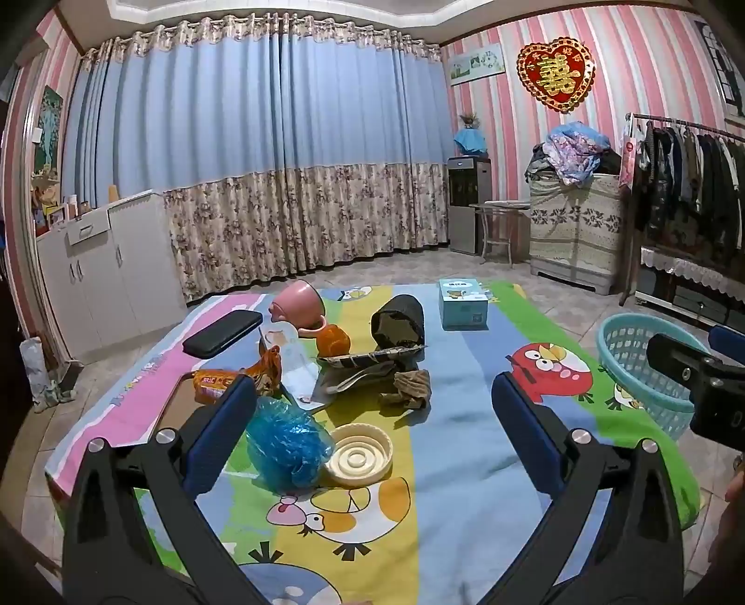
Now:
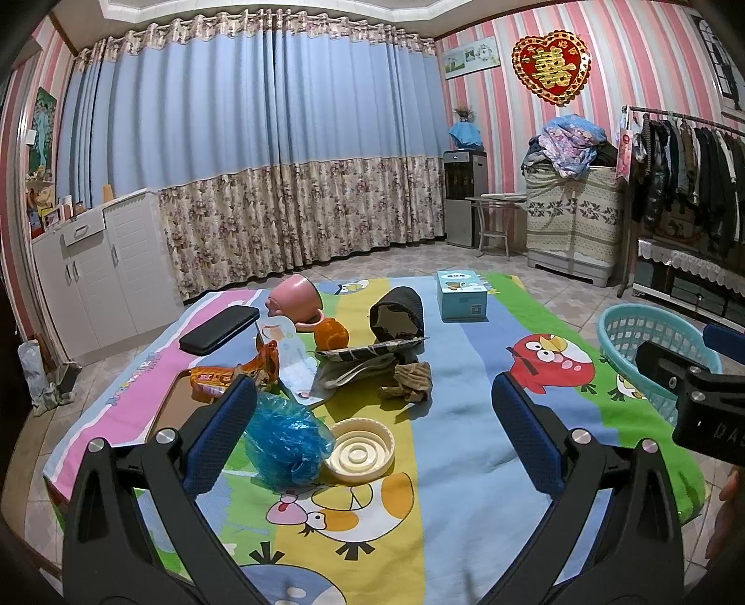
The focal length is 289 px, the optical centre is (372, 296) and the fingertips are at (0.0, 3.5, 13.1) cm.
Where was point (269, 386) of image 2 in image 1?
[271, 390]
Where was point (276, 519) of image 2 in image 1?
[276, 520]
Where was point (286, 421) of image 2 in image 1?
[287, 425]
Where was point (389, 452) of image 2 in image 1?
[388, 457]
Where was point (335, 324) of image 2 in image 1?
[337, 331]
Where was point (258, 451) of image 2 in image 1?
[260, 454]
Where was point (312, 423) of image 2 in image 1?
[312, 427]
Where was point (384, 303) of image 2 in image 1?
[386, 310]
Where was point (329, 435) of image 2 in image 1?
[329, 439]
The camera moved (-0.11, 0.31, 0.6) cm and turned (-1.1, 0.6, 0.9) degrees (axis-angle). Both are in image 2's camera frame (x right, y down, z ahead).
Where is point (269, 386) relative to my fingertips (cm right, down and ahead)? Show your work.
In image 1: (271, 390)
Lens distortion: small
With the camera's turn undone = (271, 390) rotated by (1.1, -0.6, -0.9) degrees = (270, 386)
Disparity in x = 270 - 269 = 1 px, too small to triangulate
Depth ≈ 28.3 cm
Right of the camera ≈ -11.0 cm
Down from the camera ≈ 9.6 cm
From the fingertips = (right, down, depth) - fingertips = (-11.0, 9.6, 28.3) - (0.0, 3.5, 13.1) = (-11.0, 6.1, 15.2) cm
Is that point where the fingertips would close? no
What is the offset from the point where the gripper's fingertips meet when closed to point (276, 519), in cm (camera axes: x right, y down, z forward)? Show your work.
In image 1: (276, 520)
Lens distortion: too large to triangulate
Depth ≈ 14.5 cm
Right of the camera ≈ -6.6 cm
Down from the camera ≈ 15.3 cm
From the fingertips = (right, down, depth) - fingertips = (-6.6, 15.3, 14.5) - (0.0, 3.5, 13.1) = (-6.6, 11.8, 1.4) cm
Is that point where the fingertips would close? no
